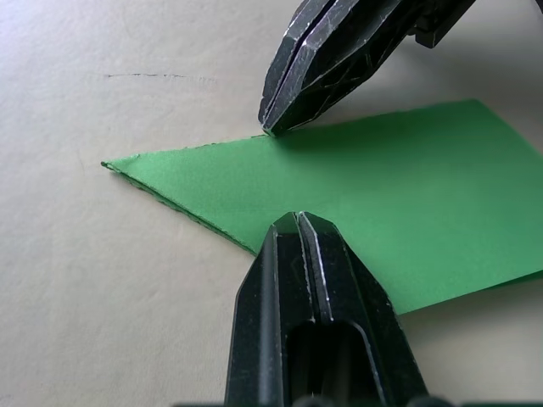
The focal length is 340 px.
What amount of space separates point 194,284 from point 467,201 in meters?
0.09

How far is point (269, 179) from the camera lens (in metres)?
0.11

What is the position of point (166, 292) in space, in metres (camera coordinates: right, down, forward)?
(-0.029, 0.025, 0.092)

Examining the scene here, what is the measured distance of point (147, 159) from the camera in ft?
0.37

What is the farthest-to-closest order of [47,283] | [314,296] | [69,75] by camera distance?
[69,75] > [47,283] > [314,296]

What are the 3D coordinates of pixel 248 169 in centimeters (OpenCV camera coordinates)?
(-0.8, -1.1, 11.1)

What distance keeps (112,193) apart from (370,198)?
8.3cm

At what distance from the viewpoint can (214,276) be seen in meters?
0.10

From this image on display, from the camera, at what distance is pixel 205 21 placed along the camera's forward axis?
6.10 inches

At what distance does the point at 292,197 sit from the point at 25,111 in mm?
105

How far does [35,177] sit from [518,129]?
0.18 m

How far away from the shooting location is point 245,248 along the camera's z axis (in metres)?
0.10

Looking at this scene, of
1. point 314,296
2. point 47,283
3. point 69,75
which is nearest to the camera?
point 314,296

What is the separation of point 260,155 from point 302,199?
2.2 centimetres

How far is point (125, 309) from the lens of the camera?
0.09 metres

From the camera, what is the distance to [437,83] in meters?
0.14

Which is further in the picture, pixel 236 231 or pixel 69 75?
pixel 69 75

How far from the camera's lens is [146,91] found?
130 mm

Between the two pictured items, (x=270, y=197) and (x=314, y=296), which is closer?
(x=314, y=296)

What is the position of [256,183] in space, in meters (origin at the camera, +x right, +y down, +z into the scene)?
(-0.005, -0.006, 0.108)

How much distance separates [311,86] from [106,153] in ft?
0.24

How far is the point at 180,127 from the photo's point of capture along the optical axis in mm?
121
